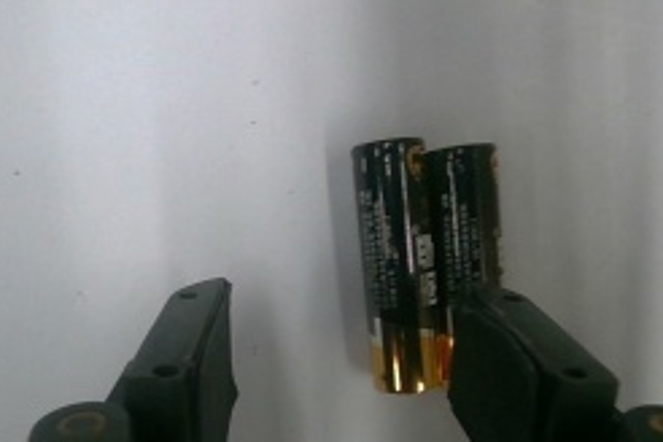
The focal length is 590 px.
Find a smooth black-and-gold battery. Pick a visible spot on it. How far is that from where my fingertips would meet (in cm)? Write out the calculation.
Where the fingertips would meet: pixel (341, 346), depth ≈ 11.2 cm
Smooth black-and-gold battery: pixel (394, 214), depth ≈ 10.9 cm
Forward = object depth - fingertip depth = 10.9 - 11.2 = -0.3 cm
Right of the fingertips ≈ 1.0 cm
Down from the fingertips ≈ -2.5 cm
Straight-line distance = sqrt(forward^2 + right^2 + down^2) = sqrt((-0.3)^2 + 1.0^2 + (-2.5)^2) = 2.7 cm
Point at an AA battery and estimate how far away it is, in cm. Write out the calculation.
Pixel: (462, 165)
Edge pixels: (439, 263), (501, 261)
Size in the image = sqrt((501 - 439)^2 + (263 - 261)^2) = 62 px
True size ≈ 1.2 cm
Depth = focal length * true size / size in the image = 590 * 1.2 / 62 = 11.4 cm
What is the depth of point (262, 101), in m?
0.12
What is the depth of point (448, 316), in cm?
11.4
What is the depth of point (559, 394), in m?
0.07
